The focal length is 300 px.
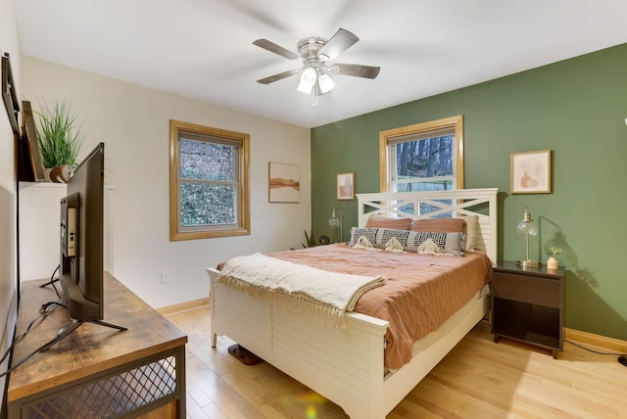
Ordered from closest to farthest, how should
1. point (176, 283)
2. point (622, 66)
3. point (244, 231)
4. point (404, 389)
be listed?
point (404, 389)
point (622, 66)
point (176, 283)
point (244, 231)

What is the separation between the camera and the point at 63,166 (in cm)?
229

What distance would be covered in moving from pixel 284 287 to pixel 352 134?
2.99m

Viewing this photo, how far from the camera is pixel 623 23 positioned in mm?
2127

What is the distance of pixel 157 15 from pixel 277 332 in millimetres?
2231

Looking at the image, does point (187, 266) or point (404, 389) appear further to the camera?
point (187, 266)

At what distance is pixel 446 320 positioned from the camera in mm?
2023

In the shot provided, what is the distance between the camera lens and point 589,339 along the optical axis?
100 inches

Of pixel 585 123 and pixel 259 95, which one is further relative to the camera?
pixel 259 95

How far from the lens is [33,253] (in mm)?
2061

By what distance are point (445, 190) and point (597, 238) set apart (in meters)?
1.34

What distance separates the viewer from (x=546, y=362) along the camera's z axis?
227 centimetres

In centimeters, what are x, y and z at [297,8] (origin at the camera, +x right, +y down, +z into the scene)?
(-10, -129, 196)

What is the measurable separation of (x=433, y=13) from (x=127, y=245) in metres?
3.29

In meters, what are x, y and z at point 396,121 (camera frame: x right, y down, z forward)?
(1.04, -1.10, 3.81)

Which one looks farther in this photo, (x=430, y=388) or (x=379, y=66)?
(x=379, y=66)

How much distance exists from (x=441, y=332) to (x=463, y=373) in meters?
0.41

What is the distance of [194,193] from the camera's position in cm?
370

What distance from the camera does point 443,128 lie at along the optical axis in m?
3.45

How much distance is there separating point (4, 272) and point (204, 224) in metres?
2.70

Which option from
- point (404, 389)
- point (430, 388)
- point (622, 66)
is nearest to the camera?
point (404, 389)

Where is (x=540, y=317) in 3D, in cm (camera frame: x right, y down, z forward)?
(204, 97, 274)

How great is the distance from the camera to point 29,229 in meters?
2.07
